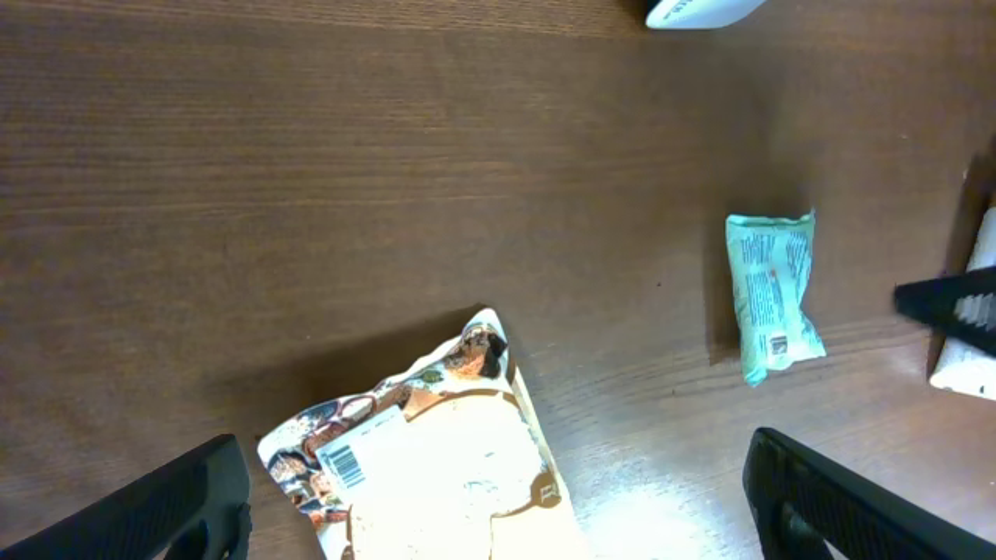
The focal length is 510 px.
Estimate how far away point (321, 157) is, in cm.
29.1
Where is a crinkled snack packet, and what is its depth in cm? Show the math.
Pixel: (769, 241)
Endpoints: (769, 218), (781, 369)
Apparent size = sqrt((781 - 769)^2 + (369 - 218)^2) = 151 px
Physical size: about 11.5 cm
Distance = focal length * physical size / apparent size = 510 * 11.5 / 151 = 38.8 cm
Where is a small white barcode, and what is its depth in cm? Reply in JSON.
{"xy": [344, 459], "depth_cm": 27.1}
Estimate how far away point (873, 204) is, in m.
0.46
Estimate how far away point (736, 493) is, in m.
0.41
